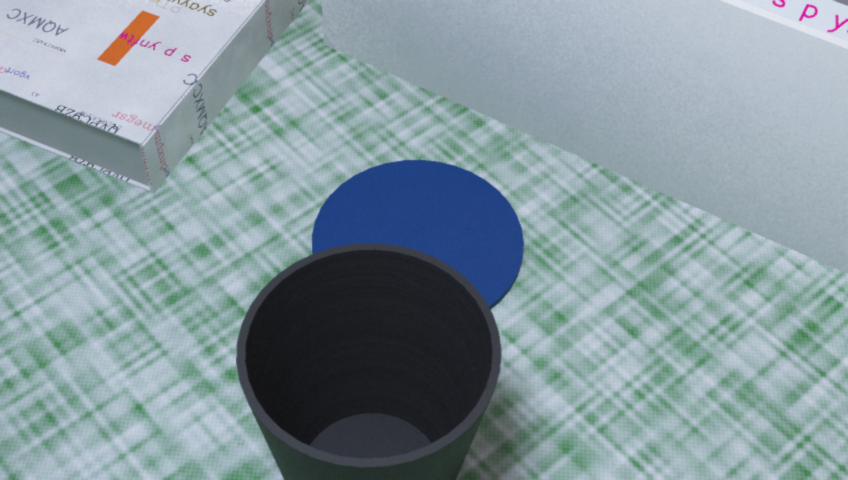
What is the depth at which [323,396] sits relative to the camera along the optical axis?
47.8cm

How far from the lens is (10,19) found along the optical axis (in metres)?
0.591

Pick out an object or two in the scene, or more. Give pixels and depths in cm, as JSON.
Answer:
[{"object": "cup", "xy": [369, 365], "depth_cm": 47.5}]

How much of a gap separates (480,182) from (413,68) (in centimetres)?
7.7

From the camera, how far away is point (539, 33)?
0.549m

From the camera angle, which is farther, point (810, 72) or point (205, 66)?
point (205, 66)

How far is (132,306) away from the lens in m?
0.530

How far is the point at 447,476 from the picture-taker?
420 mm

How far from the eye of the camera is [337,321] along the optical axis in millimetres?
454

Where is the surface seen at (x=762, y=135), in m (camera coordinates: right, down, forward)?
(0.146, -0.045, 0.522)

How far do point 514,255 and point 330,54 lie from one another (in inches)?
6.31

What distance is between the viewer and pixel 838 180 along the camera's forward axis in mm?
517

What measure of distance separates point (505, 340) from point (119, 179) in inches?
7.87

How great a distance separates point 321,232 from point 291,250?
0.052 ft

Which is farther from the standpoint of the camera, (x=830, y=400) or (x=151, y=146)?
(x=151, y=146)

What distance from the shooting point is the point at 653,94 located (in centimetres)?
53.8

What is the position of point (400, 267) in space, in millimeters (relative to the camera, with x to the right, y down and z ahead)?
(-8, 10, 436)

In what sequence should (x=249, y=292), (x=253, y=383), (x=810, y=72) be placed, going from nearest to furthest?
(x=253, y=383)
(x=810, y=72)
(x=249, y=292)
